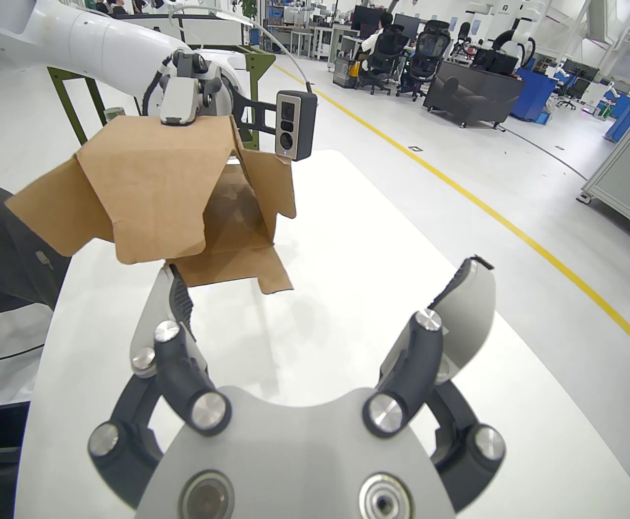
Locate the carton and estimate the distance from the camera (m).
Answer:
(162, 196), 0.122 m

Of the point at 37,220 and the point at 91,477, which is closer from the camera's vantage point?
the point at 37,220

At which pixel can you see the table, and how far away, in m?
(373,220), 0.461 m

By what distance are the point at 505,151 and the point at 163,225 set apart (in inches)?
145.29

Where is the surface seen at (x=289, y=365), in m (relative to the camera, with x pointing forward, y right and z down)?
(0.278, -0.016, 0.134)

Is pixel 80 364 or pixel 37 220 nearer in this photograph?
pixel 37 220

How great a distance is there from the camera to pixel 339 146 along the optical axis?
2.23 meters

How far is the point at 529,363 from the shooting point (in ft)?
0.93

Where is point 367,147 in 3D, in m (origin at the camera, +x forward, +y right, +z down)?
(2.270, 0.638, -1.036)

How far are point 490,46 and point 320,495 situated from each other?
5.04 metres

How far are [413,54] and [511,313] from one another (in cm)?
445.9

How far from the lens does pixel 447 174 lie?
2.01m

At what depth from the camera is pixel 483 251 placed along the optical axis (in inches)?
53.31

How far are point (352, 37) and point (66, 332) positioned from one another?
17.451 ft

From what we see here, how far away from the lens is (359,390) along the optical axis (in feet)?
0.20

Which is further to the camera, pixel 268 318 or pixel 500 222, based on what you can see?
pixel 500 222

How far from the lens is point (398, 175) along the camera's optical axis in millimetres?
1916

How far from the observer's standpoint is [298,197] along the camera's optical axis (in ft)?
1.65

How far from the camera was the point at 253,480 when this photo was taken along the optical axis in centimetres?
4.8
